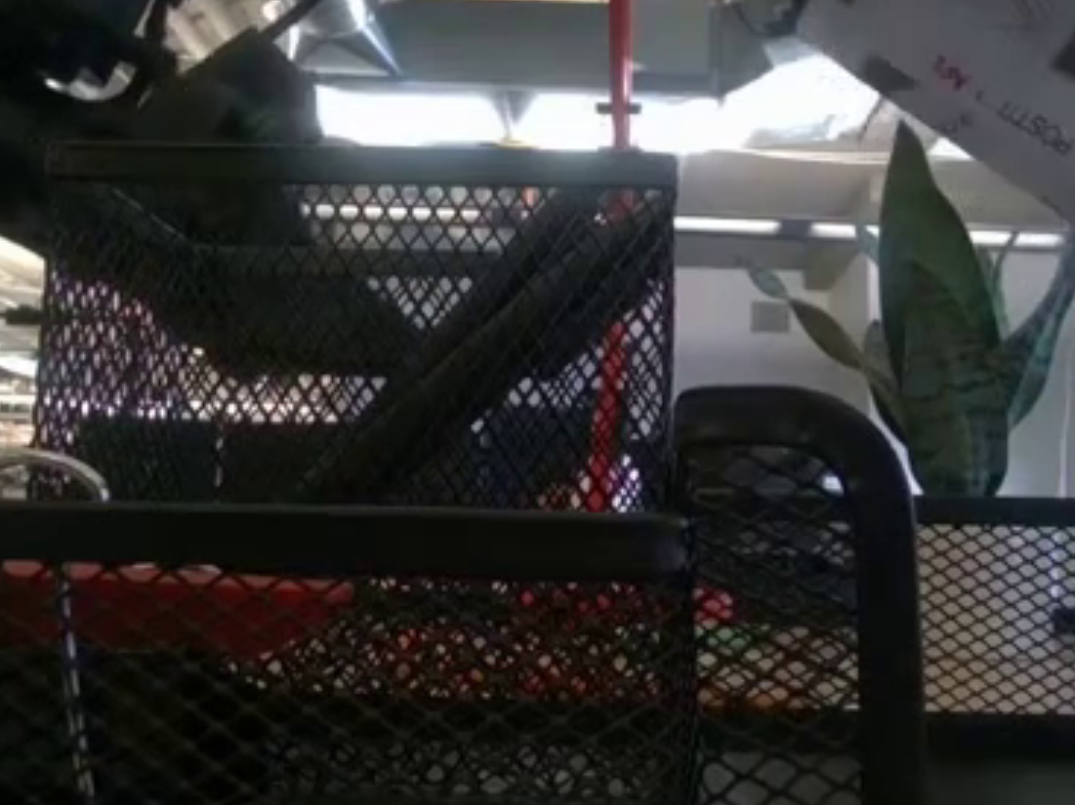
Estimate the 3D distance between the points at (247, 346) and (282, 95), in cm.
9.6
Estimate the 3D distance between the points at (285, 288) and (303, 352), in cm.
3.9
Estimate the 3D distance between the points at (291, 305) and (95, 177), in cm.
8.3
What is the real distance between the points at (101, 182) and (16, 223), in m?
0.087
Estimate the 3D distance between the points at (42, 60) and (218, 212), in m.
0.101
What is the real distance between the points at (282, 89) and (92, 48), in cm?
7.0
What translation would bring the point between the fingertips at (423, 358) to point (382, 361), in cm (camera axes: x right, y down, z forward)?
-1.8, 0.0, 0.6
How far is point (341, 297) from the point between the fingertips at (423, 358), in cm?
4.1
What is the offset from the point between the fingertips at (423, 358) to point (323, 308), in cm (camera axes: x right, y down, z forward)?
-3.1, -1.5, -2.7
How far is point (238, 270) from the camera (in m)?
0.327
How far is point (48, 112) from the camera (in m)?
0.340
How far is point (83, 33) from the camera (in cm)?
34.9
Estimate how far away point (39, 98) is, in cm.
34.4
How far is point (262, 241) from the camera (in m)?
0.335
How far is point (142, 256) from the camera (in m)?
0.281
